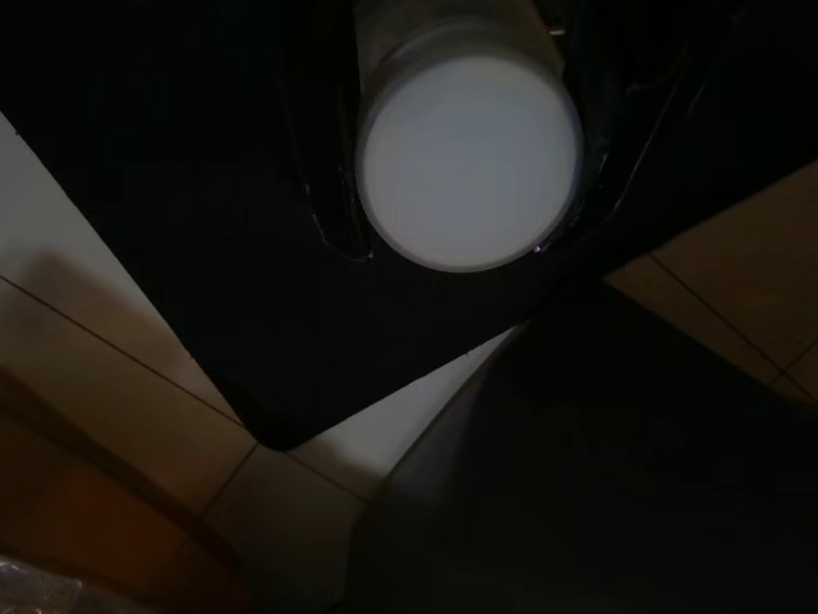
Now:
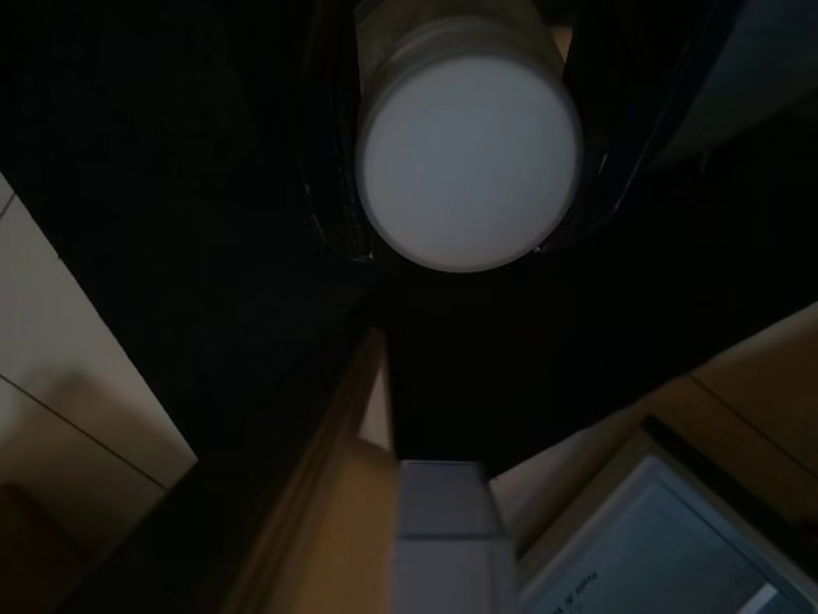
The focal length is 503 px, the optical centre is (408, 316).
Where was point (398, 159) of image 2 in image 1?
moved
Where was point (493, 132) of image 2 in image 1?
moved
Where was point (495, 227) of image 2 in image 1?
moved
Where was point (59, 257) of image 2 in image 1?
[14, 130]
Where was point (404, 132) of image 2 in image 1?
moved
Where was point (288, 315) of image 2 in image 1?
[260, 191]
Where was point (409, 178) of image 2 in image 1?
moved
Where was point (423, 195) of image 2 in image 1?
moved
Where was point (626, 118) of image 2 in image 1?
on the gripper
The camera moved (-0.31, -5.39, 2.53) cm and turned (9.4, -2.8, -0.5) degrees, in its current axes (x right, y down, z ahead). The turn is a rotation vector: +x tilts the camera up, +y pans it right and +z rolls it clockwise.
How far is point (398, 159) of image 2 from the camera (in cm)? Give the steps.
Same point in image 1: it moved, so can't triangulate
Depth by eye ≈ 7.1 cm
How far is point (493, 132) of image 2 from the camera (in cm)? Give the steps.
Same point in image 1: it moved, so can't triangulate
Depth by eye ≈ 6.9 cm
